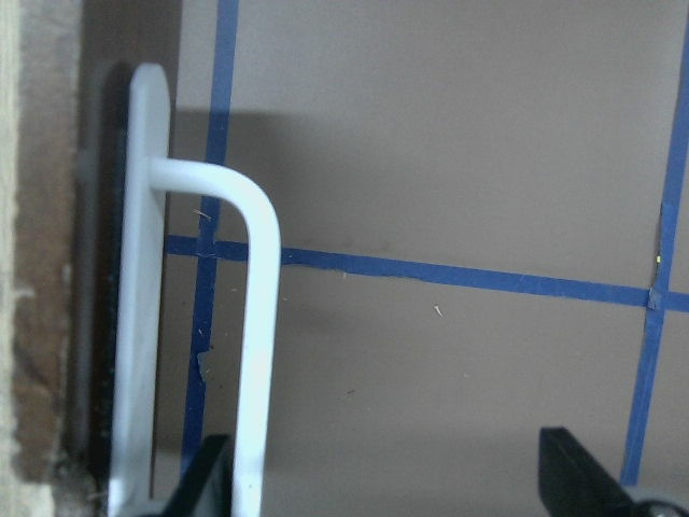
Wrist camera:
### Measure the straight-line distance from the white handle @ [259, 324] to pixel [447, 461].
about 16.8cm

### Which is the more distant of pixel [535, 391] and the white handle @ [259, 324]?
pixel [535, 391]

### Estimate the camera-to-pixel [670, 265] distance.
about 26.6cm

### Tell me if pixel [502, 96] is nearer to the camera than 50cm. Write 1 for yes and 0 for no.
1

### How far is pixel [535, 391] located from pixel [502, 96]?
about 15.8cm

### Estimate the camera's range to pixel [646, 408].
about 27.2cm

